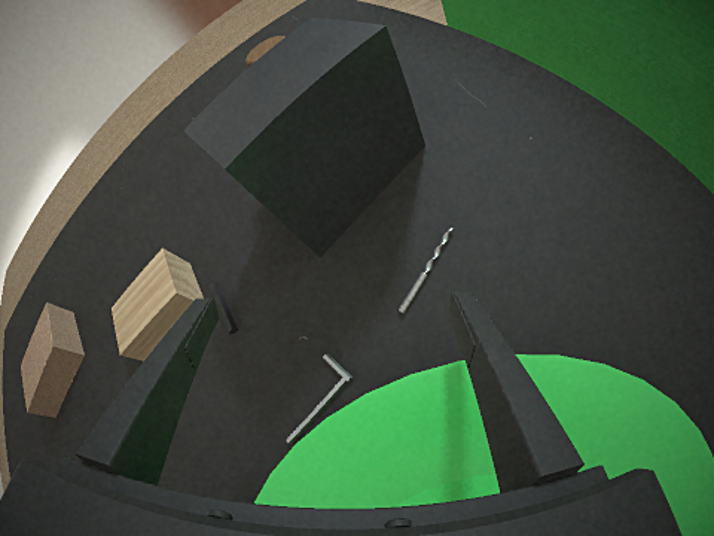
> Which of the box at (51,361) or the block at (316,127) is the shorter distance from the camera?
The block
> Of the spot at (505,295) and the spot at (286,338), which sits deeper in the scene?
The spot at (286,338)
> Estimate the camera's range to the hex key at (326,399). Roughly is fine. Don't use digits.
Sixteen centimetres
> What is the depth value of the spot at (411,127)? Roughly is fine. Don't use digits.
Nineteen centimetres
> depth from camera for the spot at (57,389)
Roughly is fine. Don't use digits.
Twenty-four centimetres
